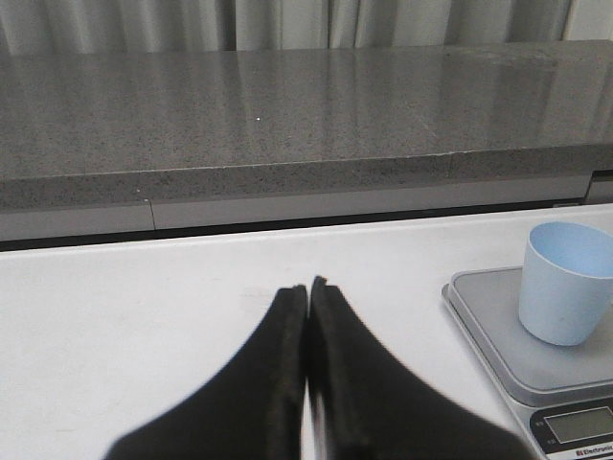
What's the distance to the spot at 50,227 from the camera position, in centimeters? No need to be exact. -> 56 cm
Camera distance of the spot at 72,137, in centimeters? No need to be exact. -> 63 cm
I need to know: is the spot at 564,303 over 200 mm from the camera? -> yep
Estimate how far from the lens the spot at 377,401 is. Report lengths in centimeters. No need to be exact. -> 7 cm
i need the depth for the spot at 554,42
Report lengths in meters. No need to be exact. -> 1.18 m
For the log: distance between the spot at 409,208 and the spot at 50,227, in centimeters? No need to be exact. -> 45 cm
